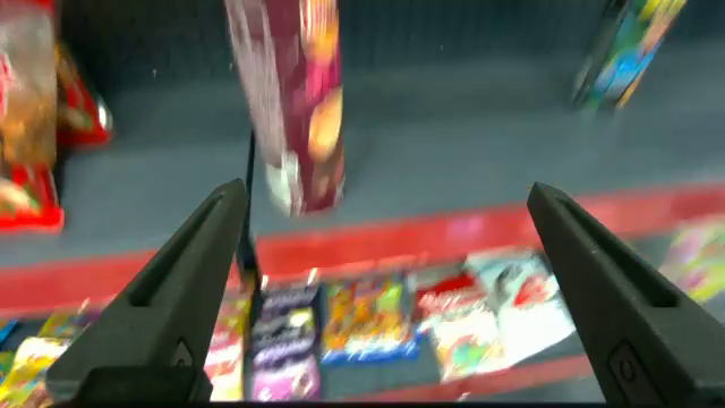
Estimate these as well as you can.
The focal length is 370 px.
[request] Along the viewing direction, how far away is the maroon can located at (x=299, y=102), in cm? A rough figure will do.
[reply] 24 centimeters.
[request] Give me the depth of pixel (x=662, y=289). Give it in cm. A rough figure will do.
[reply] 8 centimeters.
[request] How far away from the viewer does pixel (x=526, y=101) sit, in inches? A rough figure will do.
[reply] 18 inches.
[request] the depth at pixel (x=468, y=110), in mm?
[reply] 443 millimeters.
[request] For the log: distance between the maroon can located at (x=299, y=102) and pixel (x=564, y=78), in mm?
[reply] 422 millimeters.
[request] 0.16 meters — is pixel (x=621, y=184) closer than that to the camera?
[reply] No.
